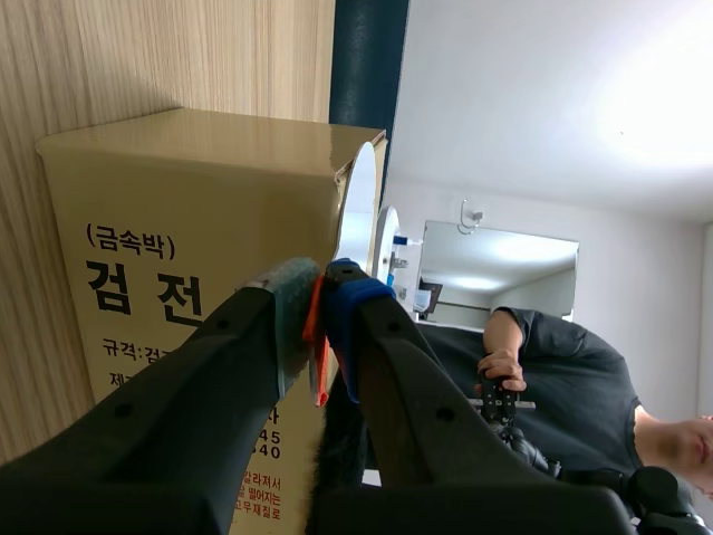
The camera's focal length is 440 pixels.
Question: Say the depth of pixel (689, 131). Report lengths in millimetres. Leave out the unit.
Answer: 1705

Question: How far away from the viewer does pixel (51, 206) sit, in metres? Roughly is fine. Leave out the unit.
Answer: 0.15

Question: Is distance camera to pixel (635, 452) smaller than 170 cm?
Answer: Yes

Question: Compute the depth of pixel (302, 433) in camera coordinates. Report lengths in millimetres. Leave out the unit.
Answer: 163

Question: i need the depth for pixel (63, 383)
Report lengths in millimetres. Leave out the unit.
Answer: 166

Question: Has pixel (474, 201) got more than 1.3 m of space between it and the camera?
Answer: Yes

